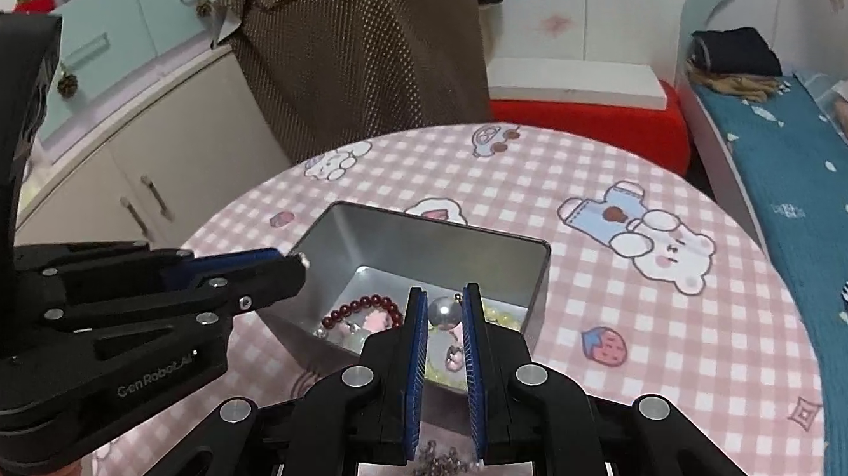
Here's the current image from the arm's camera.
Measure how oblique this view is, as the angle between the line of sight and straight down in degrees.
about 46°
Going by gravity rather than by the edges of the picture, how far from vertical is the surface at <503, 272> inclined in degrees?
about 0°
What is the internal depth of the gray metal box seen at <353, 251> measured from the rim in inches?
about 2.6 inches
